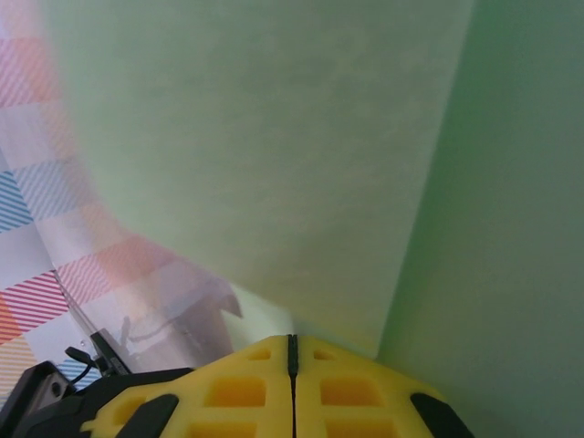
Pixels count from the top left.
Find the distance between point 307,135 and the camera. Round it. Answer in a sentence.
The camera is 7 cm from point 307,135.
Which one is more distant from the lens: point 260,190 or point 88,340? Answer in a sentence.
The more distant is point 88,340.
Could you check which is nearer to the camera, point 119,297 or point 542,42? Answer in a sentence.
Point 542,42 is closer.
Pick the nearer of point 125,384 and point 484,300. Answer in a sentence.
It's point 484,300.
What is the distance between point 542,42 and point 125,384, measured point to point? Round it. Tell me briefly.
15 cm or so.
